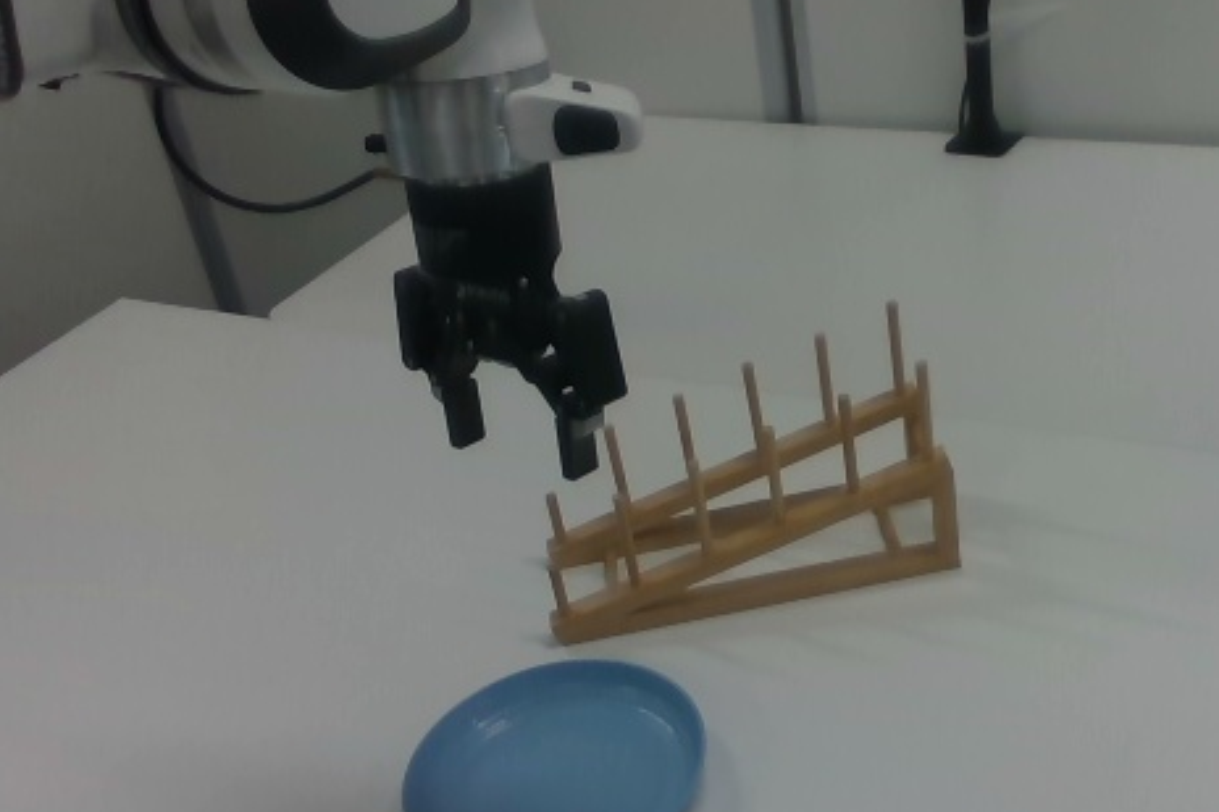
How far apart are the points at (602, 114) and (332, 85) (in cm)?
14.0
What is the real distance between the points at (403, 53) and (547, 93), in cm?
8.7
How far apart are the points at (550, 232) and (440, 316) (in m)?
0.111
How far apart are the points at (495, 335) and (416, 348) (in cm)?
8.2
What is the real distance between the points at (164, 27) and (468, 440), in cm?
28.9
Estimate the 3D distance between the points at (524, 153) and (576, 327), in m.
0.089
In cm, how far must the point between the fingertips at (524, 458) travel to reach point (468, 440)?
4.4
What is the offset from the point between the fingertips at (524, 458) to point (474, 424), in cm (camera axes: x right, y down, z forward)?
-3.2, -2.0, 2.4
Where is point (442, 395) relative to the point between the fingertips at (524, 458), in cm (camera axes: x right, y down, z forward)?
-4.7, -3.6, 0.7
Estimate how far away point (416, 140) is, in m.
0.776
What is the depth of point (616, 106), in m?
0.785
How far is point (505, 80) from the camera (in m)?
0.769
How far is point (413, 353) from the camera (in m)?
0.896
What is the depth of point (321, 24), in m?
0.674
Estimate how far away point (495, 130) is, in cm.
77.4
